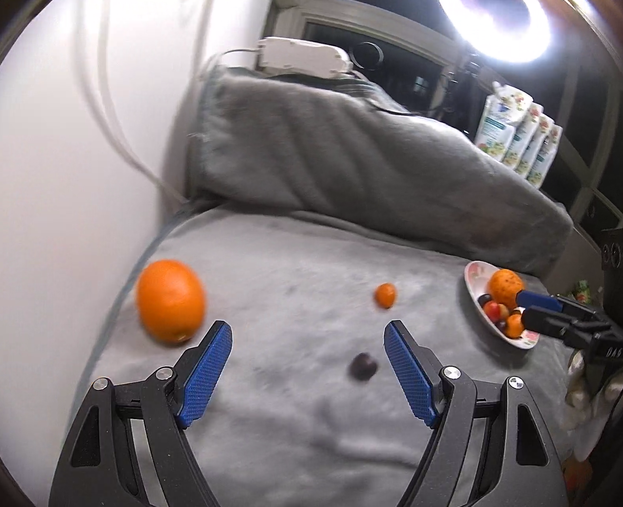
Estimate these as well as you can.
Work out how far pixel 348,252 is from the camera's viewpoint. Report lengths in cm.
33.3 centimetres
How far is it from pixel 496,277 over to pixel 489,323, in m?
0.105 metres
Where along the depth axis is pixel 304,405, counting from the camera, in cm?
16.8 centimetres
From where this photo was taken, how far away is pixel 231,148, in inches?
11.2 inches
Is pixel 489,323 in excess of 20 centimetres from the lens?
yep
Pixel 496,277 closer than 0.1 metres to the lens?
nope
